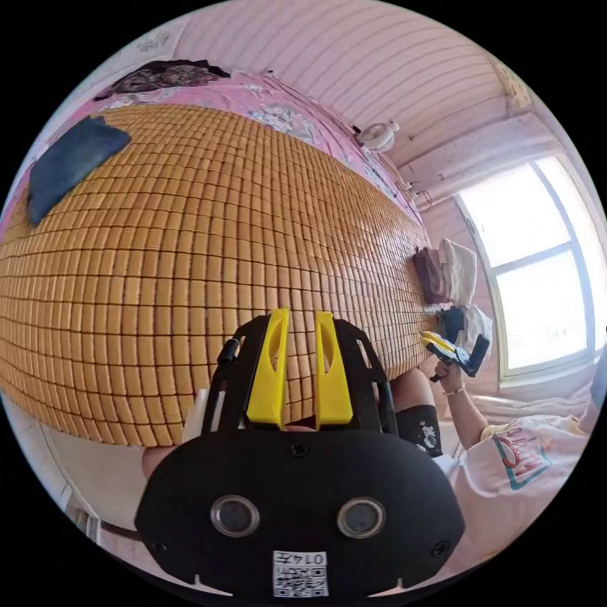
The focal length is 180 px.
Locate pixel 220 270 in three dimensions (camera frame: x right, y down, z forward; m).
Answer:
(-0.139, -0.065, 0.271)

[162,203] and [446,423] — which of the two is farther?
[446,423]

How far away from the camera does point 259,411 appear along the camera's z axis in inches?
2.40

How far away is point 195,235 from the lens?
0.253m

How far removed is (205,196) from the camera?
0.274 metres

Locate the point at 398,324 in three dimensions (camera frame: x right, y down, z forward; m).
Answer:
(0.329, 0.052, 0.580)

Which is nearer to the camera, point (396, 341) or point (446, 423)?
point (396, 341)

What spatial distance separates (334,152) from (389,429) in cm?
100.9

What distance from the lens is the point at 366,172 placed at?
0.805 m

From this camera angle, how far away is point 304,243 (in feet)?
1.307

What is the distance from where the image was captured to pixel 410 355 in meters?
0.599

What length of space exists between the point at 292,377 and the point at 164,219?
0.365 m

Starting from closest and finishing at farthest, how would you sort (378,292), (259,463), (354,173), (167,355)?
(259,463) < (167,355) < (378,292) < (354,173)

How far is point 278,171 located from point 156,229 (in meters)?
0.360

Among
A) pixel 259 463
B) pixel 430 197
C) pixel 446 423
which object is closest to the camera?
pixel 259 463

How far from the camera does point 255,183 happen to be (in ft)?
1.148

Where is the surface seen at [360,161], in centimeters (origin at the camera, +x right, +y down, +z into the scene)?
(32.6, -87.7, 80.7)

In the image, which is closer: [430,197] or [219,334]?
[219,334]

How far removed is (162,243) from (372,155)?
1.565 meters

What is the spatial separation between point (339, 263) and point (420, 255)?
2.175 ft

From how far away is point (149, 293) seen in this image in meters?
0.200

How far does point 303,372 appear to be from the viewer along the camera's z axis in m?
0.329

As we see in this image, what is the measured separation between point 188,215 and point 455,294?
1.108 meters
